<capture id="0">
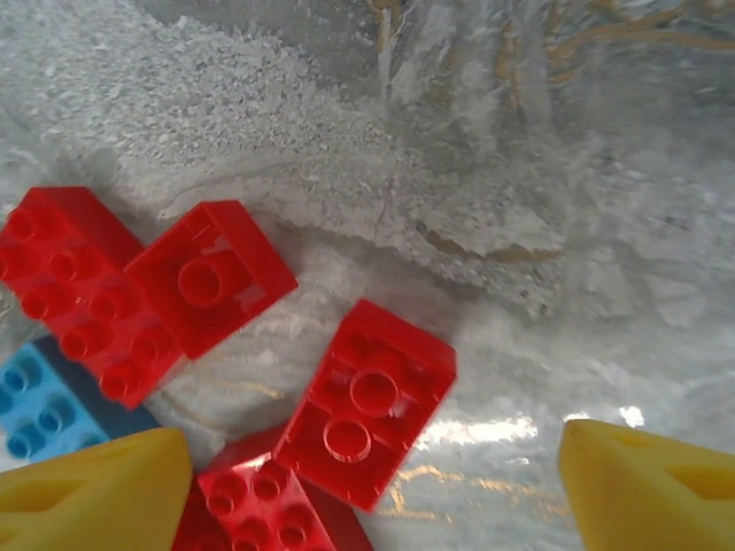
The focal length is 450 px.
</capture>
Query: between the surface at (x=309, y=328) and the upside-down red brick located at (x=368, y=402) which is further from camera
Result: My answer is the surface at (x=309, y=328).
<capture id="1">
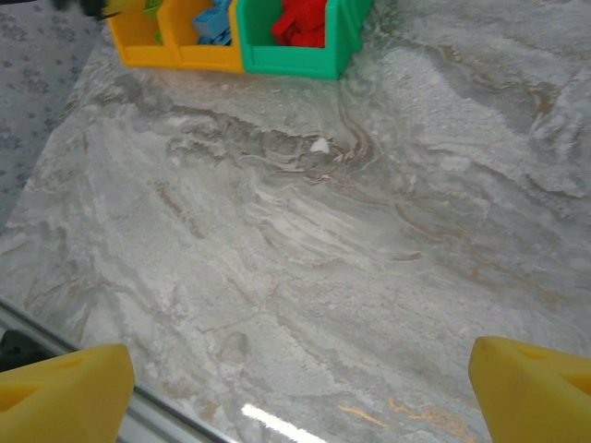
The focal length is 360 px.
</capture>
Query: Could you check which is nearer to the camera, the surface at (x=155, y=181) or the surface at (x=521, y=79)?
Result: The surface at (x=521, y=79) is closer to the camera.
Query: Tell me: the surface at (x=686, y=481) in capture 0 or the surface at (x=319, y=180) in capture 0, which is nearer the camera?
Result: That would be the surface at (x=686, y=481) in capture 0.
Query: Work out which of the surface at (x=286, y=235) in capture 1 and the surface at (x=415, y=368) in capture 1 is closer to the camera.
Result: The surface at (x=415, y=368) in capture 1 is closest.
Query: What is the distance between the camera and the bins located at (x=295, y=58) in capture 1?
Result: 376mm.
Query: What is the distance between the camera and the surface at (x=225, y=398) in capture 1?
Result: The surface at (x=225, y=398) in capture 1 sits about 333mm away.
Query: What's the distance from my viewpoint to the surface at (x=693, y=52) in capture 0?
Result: Roughly 107mm from the viewpoint.
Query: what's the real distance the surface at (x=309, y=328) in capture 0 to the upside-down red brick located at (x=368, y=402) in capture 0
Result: Best guess: 34mm.
